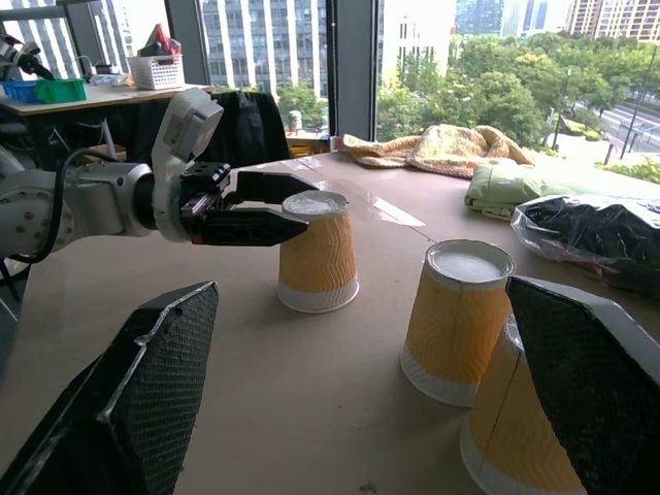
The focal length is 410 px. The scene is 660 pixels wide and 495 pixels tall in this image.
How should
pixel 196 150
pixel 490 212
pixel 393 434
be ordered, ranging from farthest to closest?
1. pixel 490 212
2. pixel 196 150
3. pixel 393 434

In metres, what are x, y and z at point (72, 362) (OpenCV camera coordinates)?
(-0.195, 0.089, 0.314)

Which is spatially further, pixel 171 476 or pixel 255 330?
pixel 255 330

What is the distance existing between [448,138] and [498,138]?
8.3cm

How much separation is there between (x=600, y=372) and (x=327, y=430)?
0.688 ft

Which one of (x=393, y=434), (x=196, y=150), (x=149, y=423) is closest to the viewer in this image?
(x=149, y=423)

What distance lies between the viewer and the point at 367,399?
27.0 cm

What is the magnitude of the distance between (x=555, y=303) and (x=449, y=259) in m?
0.17

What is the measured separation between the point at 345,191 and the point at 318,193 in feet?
0.88

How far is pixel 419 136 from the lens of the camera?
2.405 feet

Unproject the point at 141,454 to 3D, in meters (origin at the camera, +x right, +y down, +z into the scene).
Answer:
(-0.029, 0.032, 0.063)

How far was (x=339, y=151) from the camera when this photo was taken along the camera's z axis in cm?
75.9

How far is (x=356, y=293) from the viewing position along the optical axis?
366 mm

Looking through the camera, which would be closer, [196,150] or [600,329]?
[600,329]

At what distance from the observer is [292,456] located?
23.7cm

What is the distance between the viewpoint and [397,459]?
0.23 metres

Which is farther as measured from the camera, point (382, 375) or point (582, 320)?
point (382, 375)

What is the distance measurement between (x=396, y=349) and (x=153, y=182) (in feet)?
0.74

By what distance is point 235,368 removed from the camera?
30.4 centimetres

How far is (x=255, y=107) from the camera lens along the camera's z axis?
101.1 cm

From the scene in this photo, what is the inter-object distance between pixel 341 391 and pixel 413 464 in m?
0.07

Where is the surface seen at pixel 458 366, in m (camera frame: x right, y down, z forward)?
(0.080, 0.072, 0.245)

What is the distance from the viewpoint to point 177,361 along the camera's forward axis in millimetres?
77
